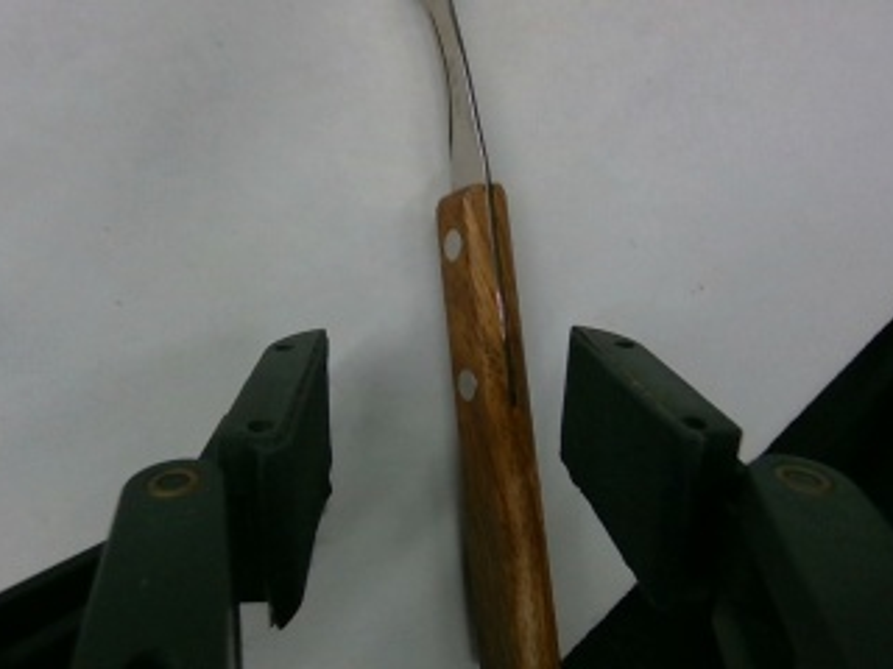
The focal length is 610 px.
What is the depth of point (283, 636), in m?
0.125
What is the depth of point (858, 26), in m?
0.131
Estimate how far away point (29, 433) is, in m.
0.122
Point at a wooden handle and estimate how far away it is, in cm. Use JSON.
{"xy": [512, 606], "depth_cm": 11.6}
